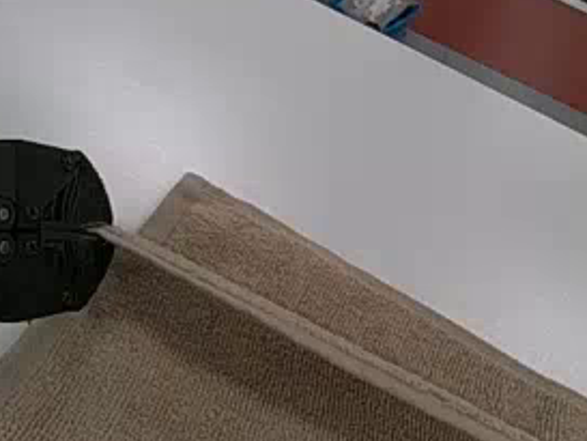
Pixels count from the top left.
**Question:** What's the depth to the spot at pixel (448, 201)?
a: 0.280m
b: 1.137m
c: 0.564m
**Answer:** a

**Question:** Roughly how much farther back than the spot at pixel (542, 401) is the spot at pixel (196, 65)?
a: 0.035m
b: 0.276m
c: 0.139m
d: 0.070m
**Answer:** d

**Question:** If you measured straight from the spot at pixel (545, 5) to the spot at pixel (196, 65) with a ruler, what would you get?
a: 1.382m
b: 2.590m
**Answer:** b

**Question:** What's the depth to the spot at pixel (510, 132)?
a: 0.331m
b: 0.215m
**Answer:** a

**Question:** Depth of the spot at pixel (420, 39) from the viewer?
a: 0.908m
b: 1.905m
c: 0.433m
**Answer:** b

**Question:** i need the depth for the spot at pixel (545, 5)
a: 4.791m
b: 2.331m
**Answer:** b

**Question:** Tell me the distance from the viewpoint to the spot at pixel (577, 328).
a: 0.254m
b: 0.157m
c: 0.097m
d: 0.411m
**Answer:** a

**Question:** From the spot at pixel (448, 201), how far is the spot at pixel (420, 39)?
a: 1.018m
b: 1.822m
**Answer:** b

